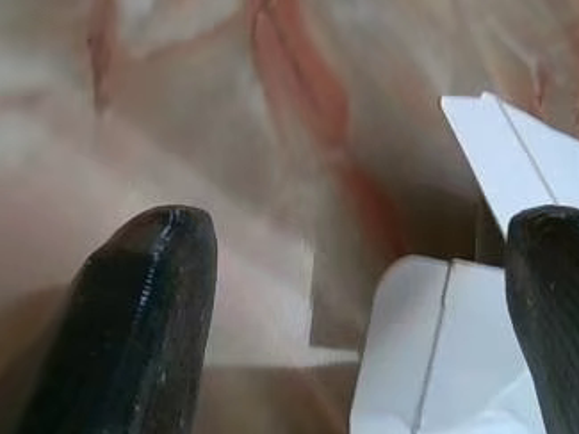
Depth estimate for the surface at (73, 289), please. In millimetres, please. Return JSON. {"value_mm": 84}
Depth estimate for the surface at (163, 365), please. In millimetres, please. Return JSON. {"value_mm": 72}
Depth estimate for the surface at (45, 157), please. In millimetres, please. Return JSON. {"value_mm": 112}
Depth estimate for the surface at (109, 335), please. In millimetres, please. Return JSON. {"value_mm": 71}
